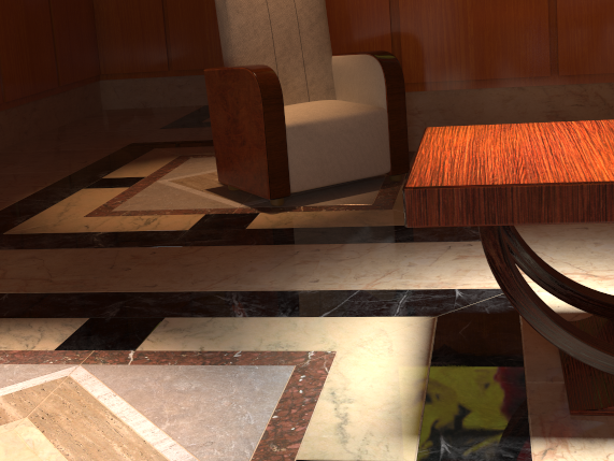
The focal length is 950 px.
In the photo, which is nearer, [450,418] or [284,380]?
[450,418]

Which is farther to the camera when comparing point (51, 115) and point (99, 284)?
point (51, 115)

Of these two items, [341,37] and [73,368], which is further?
[341,37]

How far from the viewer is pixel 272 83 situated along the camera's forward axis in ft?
12.9

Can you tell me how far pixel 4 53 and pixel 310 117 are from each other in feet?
9.39

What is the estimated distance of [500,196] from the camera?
1.90 m

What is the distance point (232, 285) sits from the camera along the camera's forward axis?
312 centimetres

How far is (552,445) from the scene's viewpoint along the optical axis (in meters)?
1.98

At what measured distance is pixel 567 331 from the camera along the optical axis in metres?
2.09

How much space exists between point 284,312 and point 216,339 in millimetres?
252

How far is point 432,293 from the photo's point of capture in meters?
2.90

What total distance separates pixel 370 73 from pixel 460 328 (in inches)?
75.9

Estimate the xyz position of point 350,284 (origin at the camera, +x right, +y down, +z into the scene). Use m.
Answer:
(0.14, 0.17, 3.04)

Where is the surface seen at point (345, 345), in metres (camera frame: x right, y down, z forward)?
(0.10, 0.30, 2.56)

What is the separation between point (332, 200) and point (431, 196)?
2.21 meters

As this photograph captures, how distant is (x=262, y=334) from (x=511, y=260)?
0.84 meters

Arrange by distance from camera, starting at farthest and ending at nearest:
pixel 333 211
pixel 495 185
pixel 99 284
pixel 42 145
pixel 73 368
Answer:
pixel 42 145, pixel 333 211, pixel 99 284, pixel 73 368, pixel 495 185

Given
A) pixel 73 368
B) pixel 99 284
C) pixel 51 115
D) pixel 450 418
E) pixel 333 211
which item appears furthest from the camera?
pixel 51 115

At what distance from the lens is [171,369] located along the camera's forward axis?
8.20 ft

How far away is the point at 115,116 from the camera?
722 cm

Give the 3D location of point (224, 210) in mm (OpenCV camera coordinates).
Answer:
(-354, -89, 4101)

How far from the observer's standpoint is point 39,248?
372 centimetres

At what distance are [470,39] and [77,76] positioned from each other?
11.4 feet
